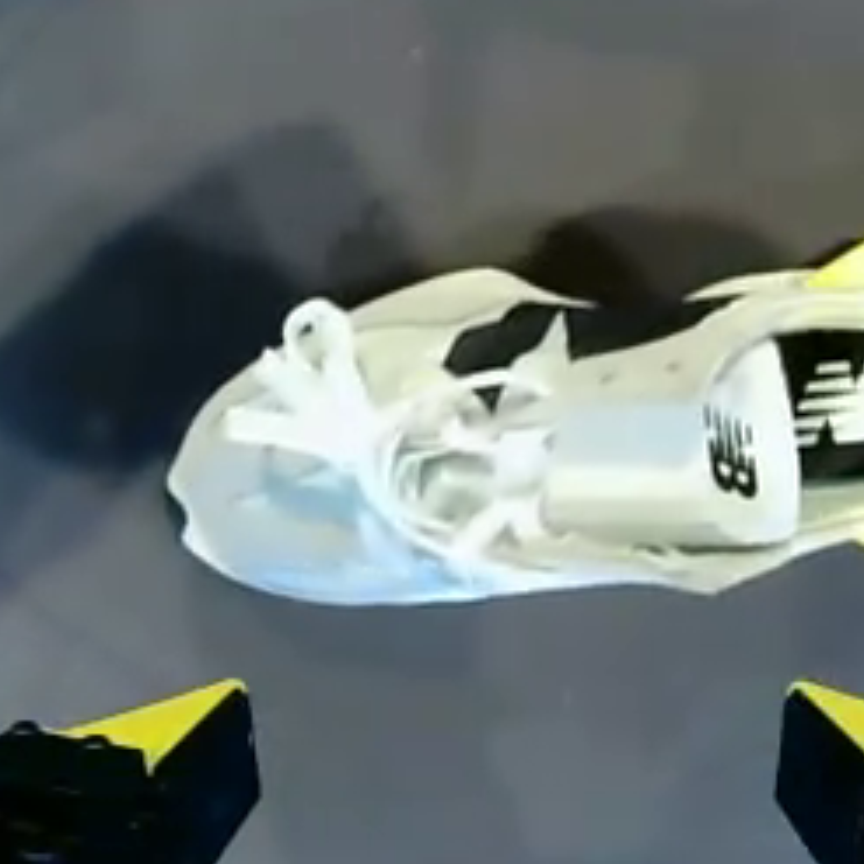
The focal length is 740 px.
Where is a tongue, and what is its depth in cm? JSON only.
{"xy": [648, 466], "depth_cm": 18.6}
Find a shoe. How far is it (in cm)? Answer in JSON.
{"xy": [463, 435], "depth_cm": 20.1}
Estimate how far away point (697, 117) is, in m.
0.267
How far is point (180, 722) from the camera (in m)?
0.087
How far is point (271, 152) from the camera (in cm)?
27.0
